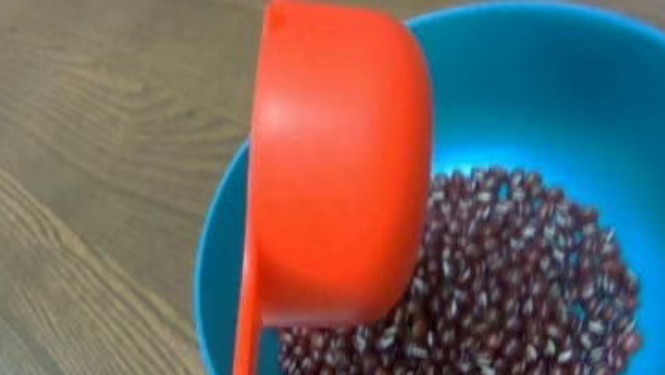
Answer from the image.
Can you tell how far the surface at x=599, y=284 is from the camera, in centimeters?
It's about 21.2 cm away.
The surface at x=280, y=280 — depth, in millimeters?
That's 96 mm.
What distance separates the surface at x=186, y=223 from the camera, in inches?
Depth: 14.4 in.
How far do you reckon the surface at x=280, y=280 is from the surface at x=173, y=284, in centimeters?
roughly 26.8 cm
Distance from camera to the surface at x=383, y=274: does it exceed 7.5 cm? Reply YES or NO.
YES
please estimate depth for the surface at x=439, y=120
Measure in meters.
Approximately 0.251 m.
